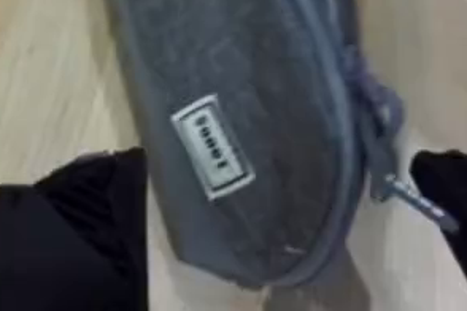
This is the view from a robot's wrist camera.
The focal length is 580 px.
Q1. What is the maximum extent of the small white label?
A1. approx. 3.7 centimeters

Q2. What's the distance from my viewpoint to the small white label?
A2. approx. 21.8 centimeters

